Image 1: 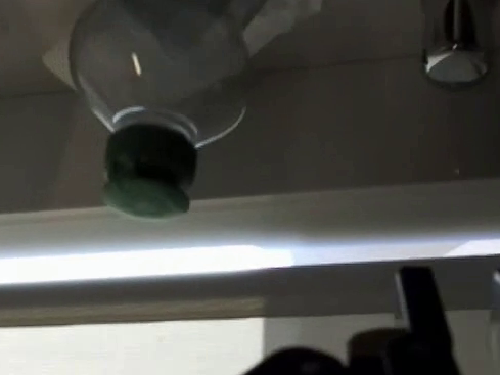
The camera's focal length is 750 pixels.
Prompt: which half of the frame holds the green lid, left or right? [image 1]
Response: Left.

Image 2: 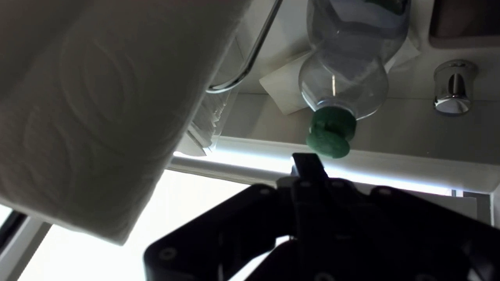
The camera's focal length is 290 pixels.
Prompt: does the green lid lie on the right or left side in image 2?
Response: Right.

